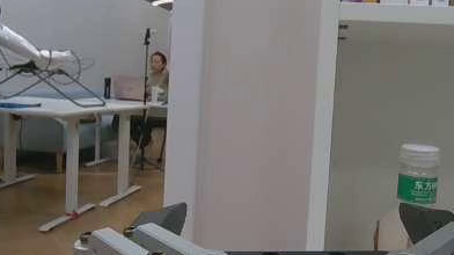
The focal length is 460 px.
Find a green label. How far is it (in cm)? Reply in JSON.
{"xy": [414, 188], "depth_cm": 46.6}
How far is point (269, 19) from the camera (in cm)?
71.5
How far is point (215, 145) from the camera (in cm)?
74.0
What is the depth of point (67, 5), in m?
5.174
